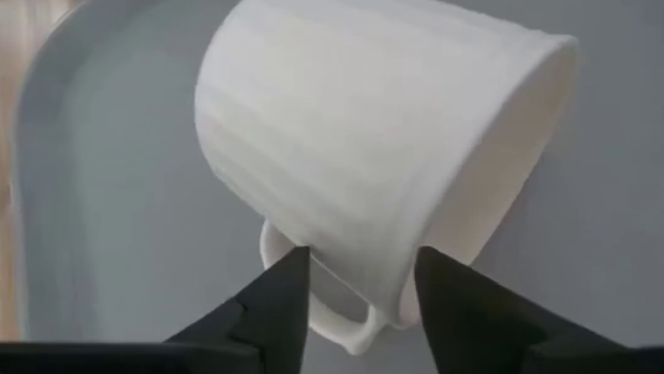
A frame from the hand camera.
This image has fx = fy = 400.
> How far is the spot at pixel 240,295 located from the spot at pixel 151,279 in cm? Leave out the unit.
15.4
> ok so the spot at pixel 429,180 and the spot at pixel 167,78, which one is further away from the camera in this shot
spot at pixel 167,78
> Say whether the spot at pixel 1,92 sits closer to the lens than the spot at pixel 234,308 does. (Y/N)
N
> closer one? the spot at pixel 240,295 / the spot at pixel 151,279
spot at pixel 240,295
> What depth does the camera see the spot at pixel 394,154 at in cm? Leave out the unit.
8.4
